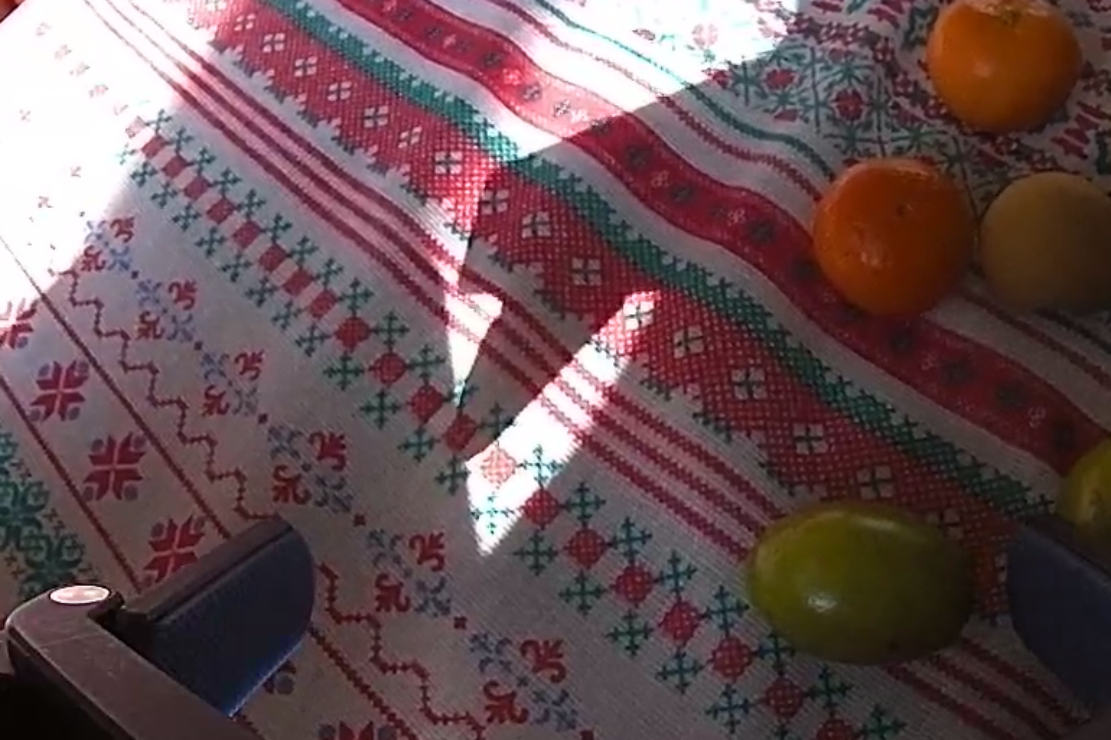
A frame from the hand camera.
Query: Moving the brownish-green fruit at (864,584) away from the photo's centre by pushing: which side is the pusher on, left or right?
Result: left
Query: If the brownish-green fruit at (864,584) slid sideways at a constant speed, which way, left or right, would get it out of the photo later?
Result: left
